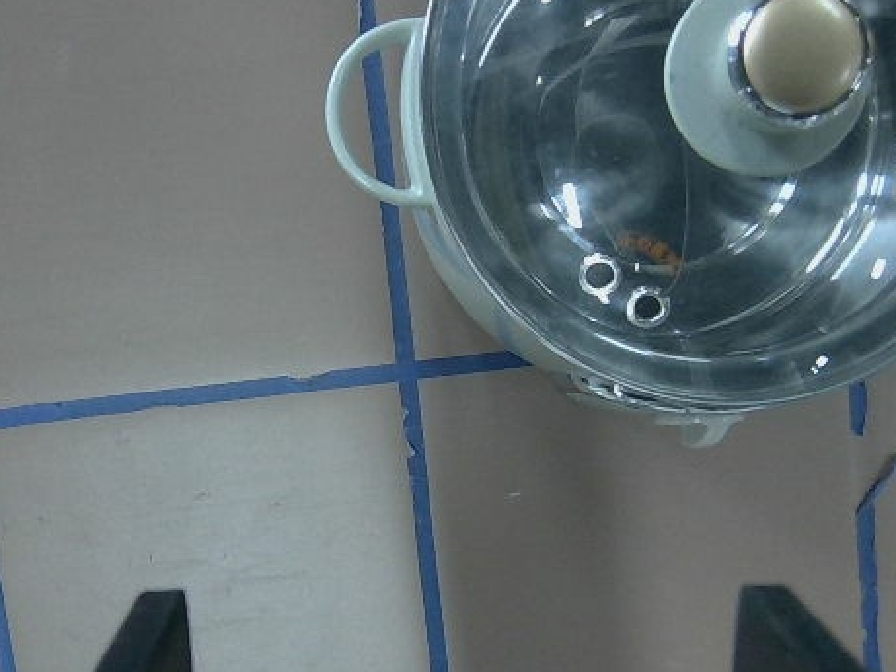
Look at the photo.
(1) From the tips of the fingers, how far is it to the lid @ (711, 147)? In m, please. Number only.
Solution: 0.214
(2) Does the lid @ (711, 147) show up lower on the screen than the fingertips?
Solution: no
